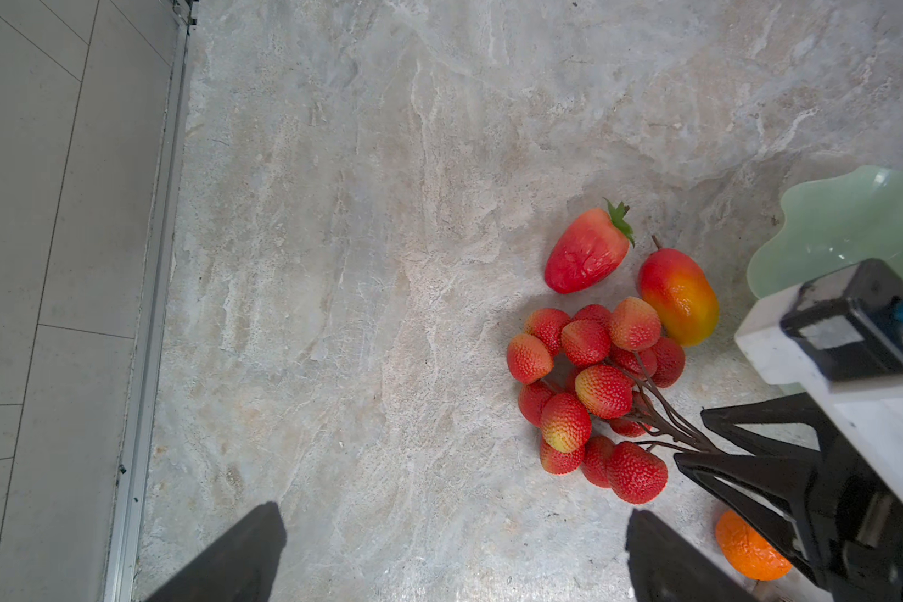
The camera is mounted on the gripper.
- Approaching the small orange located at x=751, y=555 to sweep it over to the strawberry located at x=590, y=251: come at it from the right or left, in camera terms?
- Right.
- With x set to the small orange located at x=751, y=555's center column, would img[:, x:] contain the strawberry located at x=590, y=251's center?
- No.
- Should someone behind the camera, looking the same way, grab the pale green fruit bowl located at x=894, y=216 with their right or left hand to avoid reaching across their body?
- Right.
